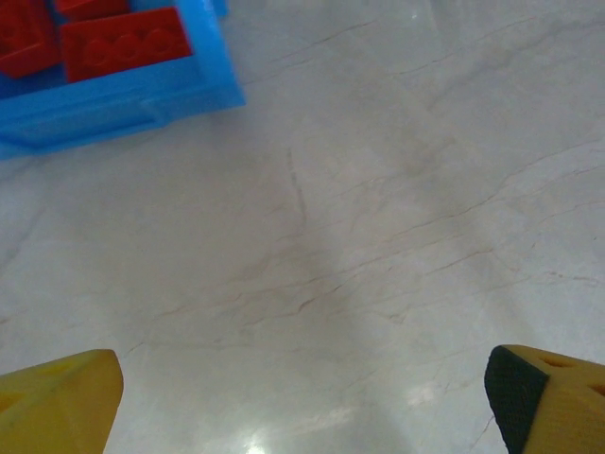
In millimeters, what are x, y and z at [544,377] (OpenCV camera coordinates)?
(49, 30, 73)

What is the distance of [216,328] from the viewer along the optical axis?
210 mm

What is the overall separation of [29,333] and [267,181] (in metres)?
0.163

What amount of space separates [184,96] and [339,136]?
0.087 m

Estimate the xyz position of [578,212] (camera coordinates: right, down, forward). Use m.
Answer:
(0.157, -0.009, 0.206)

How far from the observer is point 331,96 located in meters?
0.209

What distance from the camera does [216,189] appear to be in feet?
0.689

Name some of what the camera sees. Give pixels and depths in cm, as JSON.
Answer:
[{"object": "pale marble tabletop", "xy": [321, 237], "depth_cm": 20.9}]

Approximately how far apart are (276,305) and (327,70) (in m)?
0.135

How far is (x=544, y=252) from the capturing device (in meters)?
0.206

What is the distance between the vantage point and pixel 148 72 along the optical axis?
0.156 m

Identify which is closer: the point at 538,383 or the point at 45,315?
the point at 538,383

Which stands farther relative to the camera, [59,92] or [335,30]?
[335,30]

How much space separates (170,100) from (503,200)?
181 mm

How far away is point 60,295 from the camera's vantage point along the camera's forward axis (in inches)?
8.34

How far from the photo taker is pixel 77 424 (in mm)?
76

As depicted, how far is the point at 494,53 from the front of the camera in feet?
0.679

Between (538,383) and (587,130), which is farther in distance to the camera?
(587,130)
